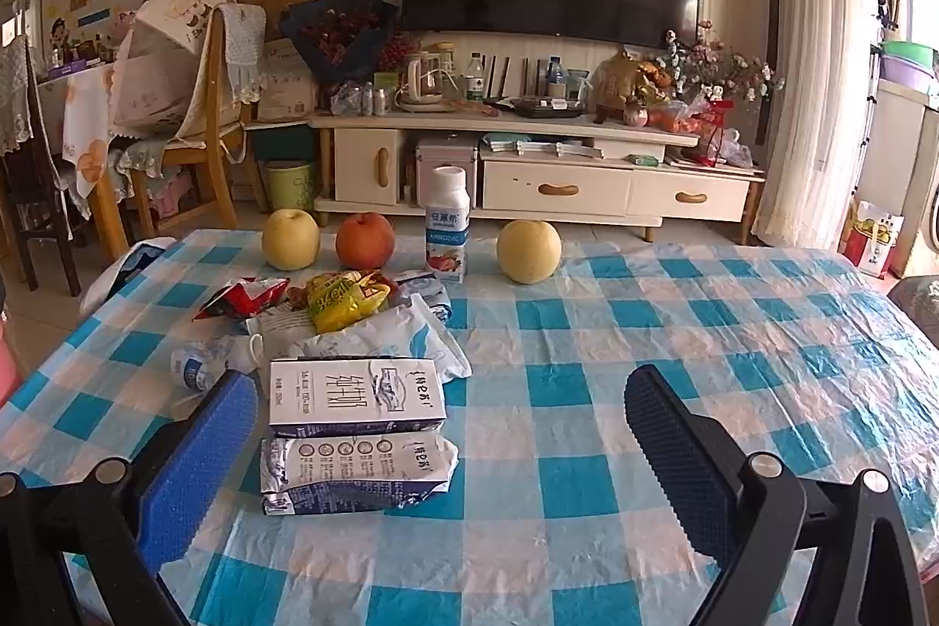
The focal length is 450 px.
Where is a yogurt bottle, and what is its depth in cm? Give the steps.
Location: (447, 199)
Opposite edges: (447, 166), (447, 280)
Span in pixels = 280 − 166 = 114 px
True span ≈ 13.8 cm
Distance from the camera = focal length × true span ÷ span in pixels = 450 × 13.8 ÷ 114 = 54.5 cm
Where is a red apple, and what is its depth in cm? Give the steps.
Location: (365, 239)
Opposite edges: (335, 241), (394, 241)
Span in pixels = 394 − 335 = 59 px
True span ≈ 7.5 cm
Distance from the camera = focal length × true span ÷ span in pixels = 450 × 7.5 ÷ 59 = 57.2 cm
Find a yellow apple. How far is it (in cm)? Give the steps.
Location: (292, 232)
Opposite edges: (291, 209), (291, 270)
Span in pixels = 270 − 209 = 61 px
True span ≈ 8.0 cm
Distance from the camera = focal length × true span ÷ span in pixels = 450 × 8.0 ÷ 61 = 59.0 cm
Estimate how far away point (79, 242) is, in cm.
156.5
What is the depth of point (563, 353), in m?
0.432
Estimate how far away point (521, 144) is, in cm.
160.9
